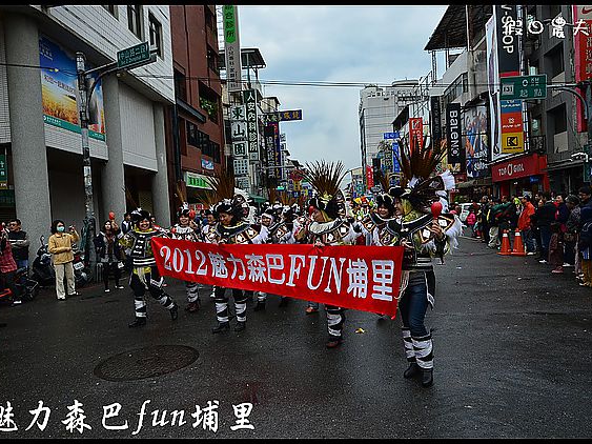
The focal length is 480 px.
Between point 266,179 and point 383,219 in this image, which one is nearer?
point 383,219

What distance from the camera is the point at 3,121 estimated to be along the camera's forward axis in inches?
512

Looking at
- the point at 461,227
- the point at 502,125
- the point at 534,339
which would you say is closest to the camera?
the point at 461,227

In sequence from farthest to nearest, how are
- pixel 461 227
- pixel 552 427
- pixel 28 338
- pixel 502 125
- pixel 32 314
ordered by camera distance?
pixel 502 125, pixel 32 314, pixel 28 338, pixel 461 227, pixel 552 427

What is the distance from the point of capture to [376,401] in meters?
4.50

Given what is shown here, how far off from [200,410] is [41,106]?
1188 centimetres

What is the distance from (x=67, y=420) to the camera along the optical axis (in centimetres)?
440

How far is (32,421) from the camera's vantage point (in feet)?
14.5

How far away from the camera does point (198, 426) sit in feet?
13.7

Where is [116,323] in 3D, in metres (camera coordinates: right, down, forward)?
(-3.06, 1.73, 8.21)

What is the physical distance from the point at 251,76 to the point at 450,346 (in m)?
54.0

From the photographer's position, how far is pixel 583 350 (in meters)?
5.76

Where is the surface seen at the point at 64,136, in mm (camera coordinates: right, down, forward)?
(-7184, -2660, 14954)

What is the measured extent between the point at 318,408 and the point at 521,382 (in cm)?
208

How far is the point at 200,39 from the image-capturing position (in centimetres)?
3211

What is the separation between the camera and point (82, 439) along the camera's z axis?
405 cm

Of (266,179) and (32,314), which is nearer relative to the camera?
(32,314)

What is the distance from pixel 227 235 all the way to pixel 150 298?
4030 millimetres

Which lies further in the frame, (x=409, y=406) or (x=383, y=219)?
(x=383, y=219)

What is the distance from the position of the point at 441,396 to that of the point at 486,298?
4988 mm

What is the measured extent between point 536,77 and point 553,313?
11562mm

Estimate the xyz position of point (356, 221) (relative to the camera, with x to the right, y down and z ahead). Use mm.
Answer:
(920, -8, 7328)

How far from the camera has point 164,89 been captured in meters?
23.5
